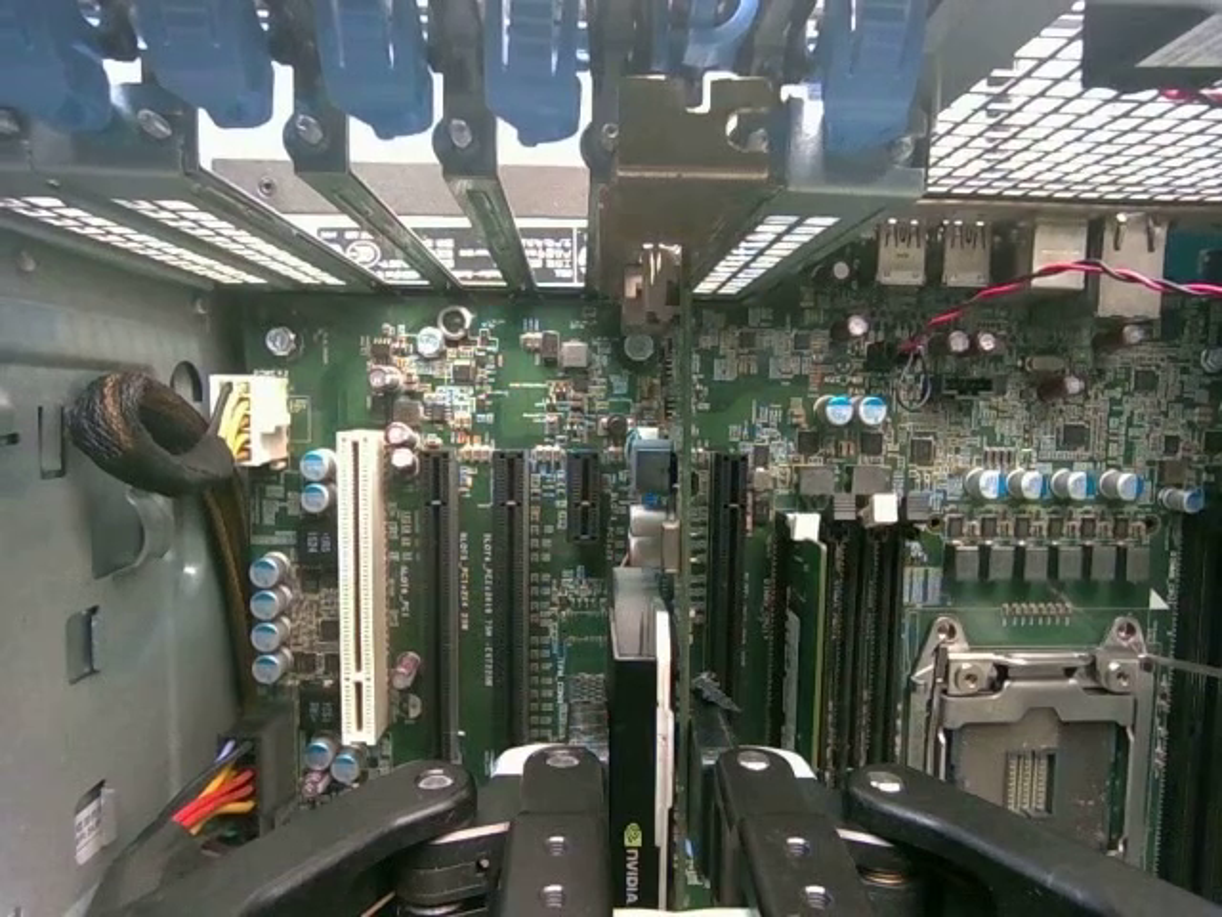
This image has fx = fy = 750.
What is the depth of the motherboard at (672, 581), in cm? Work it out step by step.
True size: about 27.1 cm
Edge pixels: (255, 616), (1178, 539)
Size in the image = sqrt((1178 - 255)^2 + (616 - 539)^2) = 926 px
Distance from the camera = focal length * true size / size in the image = 750 * 27.1 / 926 = 21.9 cm
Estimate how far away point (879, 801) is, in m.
0.096
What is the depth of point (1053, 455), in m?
0.220
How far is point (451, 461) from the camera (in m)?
0.210
